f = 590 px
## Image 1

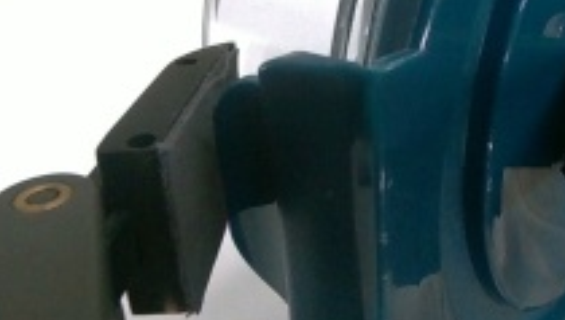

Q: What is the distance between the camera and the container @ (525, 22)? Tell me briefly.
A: I'd estimate 0.088m.
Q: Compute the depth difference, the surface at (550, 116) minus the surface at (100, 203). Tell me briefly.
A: The surface at (550, 116) is 0.023m farther back.
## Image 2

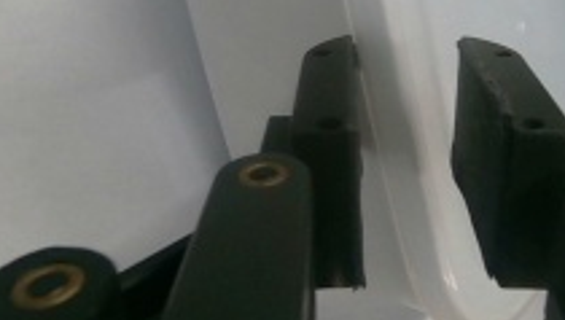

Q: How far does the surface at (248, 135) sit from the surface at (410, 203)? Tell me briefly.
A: Looks like 0.054m.
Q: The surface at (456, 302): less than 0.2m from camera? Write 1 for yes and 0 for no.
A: 1
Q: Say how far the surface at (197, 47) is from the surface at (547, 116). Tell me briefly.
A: roughly 0.111m
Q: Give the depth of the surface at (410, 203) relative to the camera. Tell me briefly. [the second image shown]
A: It's about 0.112m away.
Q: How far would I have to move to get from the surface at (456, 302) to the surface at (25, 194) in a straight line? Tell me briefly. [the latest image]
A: ~0.092m
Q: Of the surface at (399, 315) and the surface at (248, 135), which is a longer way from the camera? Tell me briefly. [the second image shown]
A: The surface at (399, 315) sits farther back.
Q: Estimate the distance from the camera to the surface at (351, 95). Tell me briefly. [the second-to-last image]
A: 0.076m or so.
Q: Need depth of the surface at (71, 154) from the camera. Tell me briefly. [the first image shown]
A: The camera is 0.264m from the surface at (71, 154).
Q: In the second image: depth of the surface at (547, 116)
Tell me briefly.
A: Its depth is about 0.074m.
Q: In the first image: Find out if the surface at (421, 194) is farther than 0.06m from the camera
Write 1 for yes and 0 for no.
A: 1
